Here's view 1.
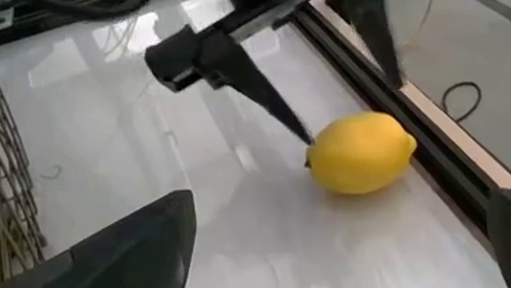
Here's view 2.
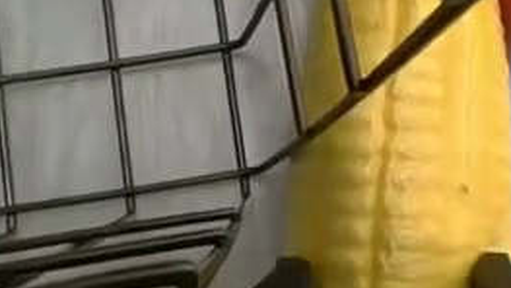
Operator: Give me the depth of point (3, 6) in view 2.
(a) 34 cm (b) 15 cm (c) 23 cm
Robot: b
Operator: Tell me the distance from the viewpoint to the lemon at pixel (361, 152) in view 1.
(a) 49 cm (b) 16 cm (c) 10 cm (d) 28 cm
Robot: d
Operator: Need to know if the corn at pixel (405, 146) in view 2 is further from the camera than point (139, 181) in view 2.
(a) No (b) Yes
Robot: a
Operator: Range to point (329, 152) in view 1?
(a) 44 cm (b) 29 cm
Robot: b
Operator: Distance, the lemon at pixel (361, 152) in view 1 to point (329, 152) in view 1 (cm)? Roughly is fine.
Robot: 2 cm
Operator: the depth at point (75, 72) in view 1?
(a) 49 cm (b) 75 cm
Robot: a
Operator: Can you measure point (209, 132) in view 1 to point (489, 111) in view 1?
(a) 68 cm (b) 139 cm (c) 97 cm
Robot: b
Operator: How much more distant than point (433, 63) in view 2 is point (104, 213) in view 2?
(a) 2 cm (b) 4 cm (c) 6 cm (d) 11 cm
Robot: b
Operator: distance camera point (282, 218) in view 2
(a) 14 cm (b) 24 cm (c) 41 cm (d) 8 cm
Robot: a
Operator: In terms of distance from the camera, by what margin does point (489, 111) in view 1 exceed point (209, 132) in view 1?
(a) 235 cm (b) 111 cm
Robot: b
